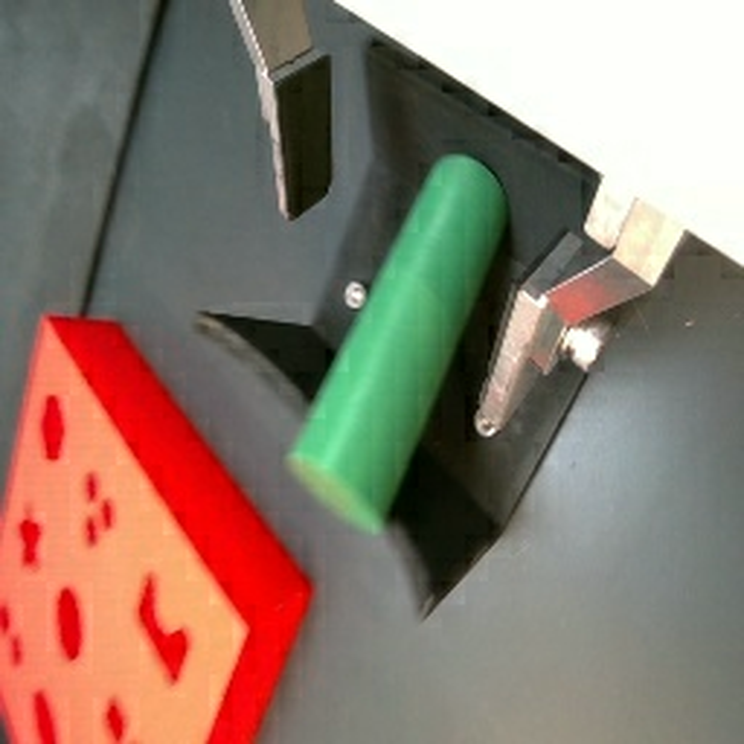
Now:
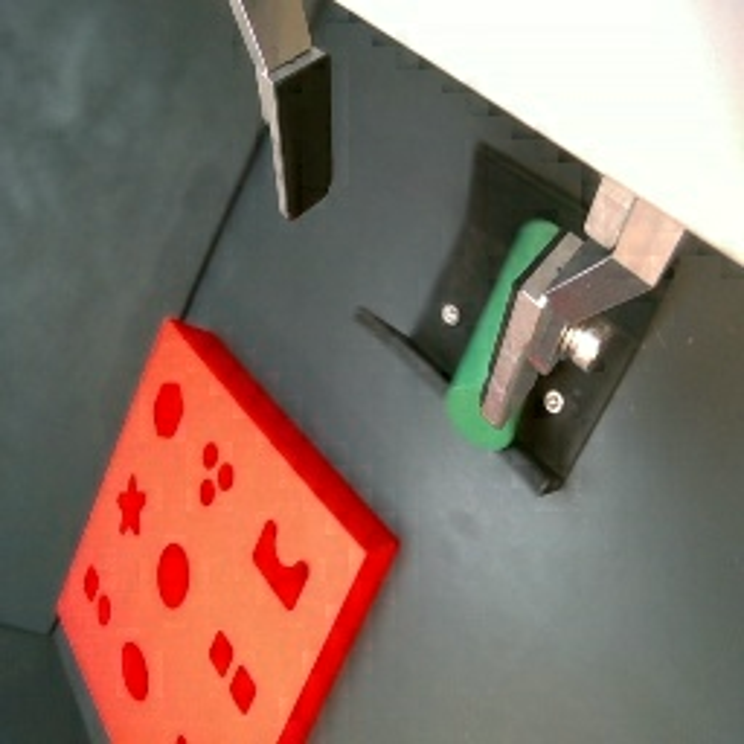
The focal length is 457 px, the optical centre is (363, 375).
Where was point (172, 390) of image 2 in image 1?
[56, 405]
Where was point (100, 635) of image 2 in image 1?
[15, 678]
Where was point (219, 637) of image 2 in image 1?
[113, 702]
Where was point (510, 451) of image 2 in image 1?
[396, 528]
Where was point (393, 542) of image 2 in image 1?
[304, 587]
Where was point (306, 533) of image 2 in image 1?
[186, 593]
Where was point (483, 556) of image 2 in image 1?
[409, 613]
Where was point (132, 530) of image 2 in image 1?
[31, 566]
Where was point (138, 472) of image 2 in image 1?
[32, 499]
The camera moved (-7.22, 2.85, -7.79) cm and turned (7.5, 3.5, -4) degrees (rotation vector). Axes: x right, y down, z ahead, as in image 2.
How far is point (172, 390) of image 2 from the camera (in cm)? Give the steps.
Match in image 1: (56, 405)
Lens distortion: small
Corrected for the turn = (56, 405) rotated by (-7.5, -3.5, 4) degrees = (5, 445)
Shift in x = 5 - 172 = -167 px
Pixels from centre = 5 - 363 = -358 px
Depth = (focal length * move right - pixels from centre * move ahead) / shift = (457 * (-7.22) - (-358) * (-7.79)) / (-167) = (-3299.54 - 2788.82) / (-167) = -6088.36 / (-167) = 36.5 cm
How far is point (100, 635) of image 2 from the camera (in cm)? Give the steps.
Match in image 1: (15, 678)
Lens distortion: small, but non-square pixels can throw off triangulation
Depth: about 37.1 cm
